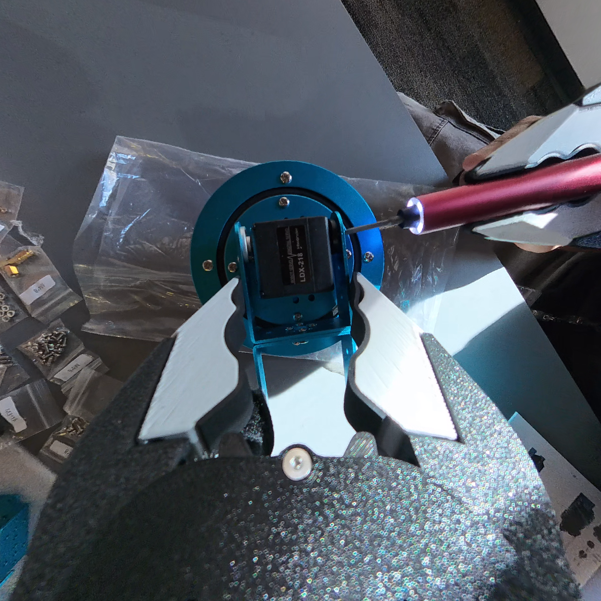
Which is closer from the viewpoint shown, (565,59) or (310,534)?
(310,534)

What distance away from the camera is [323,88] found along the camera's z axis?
0.22 m

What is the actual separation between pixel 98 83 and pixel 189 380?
0.891ft

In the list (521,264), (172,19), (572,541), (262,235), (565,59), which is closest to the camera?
(262,235)

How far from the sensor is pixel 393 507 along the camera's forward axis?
4.6 cm

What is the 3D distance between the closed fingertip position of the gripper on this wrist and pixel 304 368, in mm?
117

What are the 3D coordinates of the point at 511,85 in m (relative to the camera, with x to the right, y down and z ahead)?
(0.847, -0.862, 1.013)

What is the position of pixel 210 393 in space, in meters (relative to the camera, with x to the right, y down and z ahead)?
(-0.025, 0.026, 0.070)

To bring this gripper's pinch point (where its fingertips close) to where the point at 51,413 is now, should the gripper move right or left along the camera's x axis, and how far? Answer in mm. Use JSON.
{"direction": "left", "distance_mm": 212}

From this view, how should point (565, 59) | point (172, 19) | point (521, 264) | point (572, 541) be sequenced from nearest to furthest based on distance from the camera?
1. point (172, 19)
2. point (572, 541)
3. point (521, 264)
4. point (565, 59)

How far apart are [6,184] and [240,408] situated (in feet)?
0.92

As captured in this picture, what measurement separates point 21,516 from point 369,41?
56.58 inches

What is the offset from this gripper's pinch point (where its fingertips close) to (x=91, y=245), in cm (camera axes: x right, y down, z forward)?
(-17.5, -3.2, 5.8)

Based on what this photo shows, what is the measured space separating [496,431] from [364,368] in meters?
0.03

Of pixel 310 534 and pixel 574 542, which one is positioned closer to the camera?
pixel 310 534

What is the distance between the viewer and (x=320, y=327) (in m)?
0.14

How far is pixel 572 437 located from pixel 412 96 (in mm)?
1167

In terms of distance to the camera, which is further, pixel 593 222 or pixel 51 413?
pixel 51 413

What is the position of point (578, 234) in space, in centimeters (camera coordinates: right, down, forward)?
(15.8, -3.7, 14.3)

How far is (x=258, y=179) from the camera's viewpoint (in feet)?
0.49

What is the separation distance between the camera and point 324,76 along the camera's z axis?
0.22 meters

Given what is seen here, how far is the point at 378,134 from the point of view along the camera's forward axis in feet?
0.76

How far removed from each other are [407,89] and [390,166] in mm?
1048

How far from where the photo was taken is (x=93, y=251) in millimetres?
211

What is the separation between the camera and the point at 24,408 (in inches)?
8.25

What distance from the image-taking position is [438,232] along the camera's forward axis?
244 mm

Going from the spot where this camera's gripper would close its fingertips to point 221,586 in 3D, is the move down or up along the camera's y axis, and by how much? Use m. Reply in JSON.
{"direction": "down", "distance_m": 0.057}
